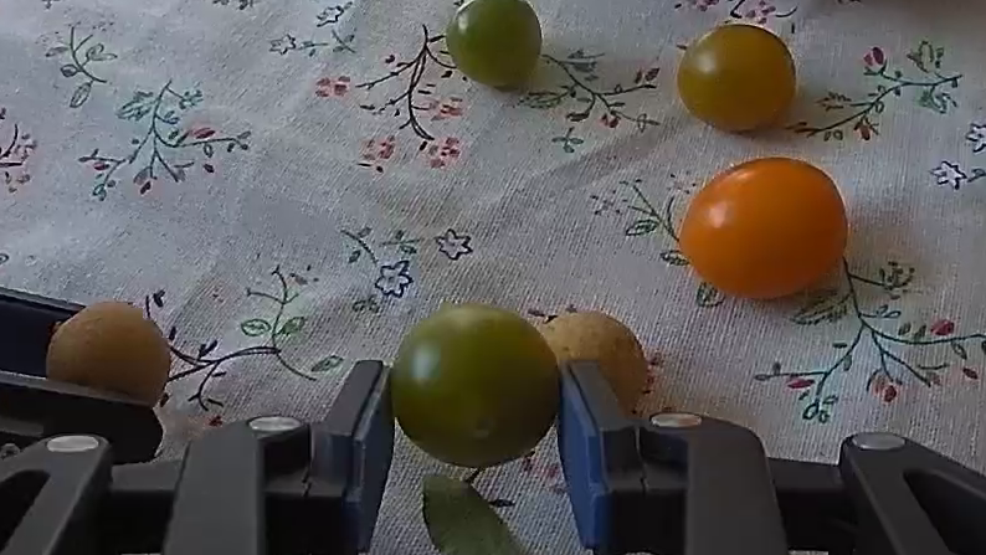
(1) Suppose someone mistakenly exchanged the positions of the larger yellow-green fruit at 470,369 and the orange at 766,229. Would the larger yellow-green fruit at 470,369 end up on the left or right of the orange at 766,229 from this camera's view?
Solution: right
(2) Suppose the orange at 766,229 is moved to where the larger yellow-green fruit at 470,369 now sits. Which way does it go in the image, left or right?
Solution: left
